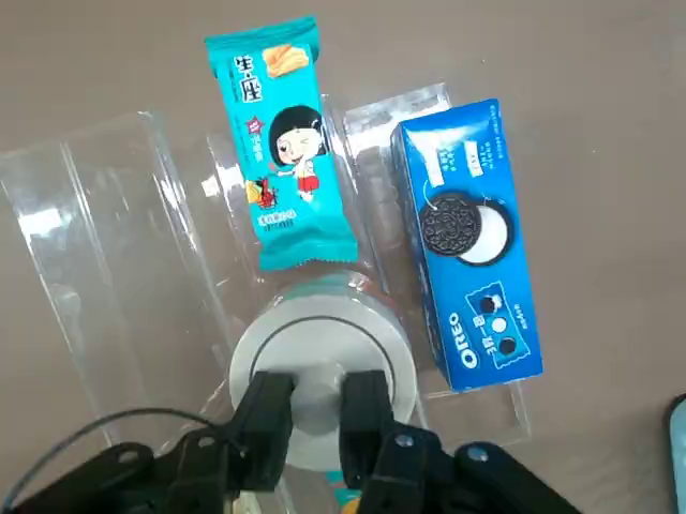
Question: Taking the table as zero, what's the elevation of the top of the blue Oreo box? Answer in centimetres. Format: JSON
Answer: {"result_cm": 8.7}

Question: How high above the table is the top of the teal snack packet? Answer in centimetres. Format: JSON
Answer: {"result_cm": 12.8}

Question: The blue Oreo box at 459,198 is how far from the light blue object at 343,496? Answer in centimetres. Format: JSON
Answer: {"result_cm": 18.6}

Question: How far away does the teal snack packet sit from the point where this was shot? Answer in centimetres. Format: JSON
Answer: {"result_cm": 20.2}

